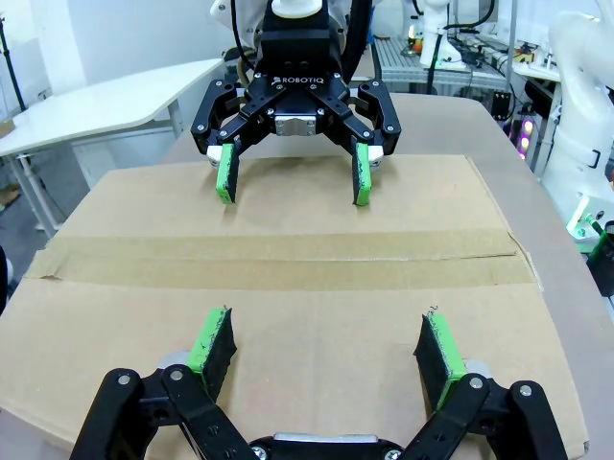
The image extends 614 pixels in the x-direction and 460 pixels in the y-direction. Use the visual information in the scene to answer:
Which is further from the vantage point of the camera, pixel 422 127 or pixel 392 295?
pixel 422 127

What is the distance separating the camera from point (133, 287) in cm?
19.2

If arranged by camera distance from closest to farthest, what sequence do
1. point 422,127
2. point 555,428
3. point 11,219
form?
point 555,428, point 422,127, point 11,219

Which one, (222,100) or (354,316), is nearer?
(354,316)

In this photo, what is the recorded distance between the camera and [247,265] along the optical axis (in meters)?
0.20

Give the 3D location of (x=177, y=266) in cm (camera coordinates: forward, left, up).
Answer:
(20.3, 8.0, -2.0)

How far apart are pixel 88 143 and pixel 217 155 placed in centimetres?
169.6

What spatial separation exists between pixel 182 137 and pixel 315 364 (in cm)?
56.5

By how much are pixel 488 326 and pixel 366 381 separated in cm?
6.8

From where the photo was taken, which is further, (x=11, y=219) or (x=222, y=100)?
(x=11, y=219)

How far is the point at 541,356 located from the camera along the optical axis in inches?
5.09

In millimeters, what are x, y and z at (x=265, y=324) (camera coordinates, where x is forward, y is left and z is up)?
(167, 20, -44)

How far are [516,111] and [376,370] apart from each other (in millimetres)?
2116

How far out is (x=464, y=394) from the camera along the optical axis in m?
0.09

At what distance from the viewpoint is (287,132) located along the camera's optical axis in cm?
25.3

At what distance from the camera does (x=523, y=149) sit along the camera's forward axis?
1.79 metres

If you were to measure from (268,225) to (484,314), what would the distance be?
0.14 m

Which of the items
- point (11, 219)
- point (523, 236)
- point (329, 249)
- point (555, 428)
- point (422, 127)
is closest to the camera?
point (555, 428)

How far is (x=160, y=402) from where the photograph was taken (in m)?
0.09

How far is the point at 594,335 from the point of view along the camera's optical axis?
0.766ft

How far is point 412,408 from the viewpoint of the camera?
12.6 cm

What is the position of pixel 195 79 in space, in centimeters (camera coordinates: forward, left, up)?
(95.1, 34.0, 47.6)

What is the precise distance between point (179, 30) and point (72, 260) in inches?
97.19
